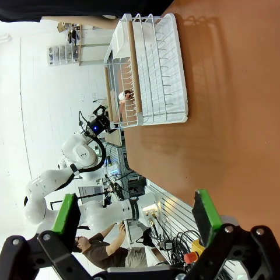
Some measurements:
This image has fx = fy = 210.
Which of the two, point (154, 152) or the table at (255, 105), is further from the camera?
My answer is point (154, 152).
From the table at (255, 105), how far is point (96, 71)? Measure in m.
I'd say 4.174 meters.
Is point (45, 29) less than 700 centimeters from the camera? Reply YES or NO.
YES
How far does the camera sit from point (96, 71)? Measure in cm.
412.7 centimeters.
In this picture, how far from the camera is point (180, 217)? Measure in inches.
Roughly 33.4 inches.
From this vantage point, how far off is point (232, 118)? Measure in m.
It's roughly 0.398 meters from the lens.
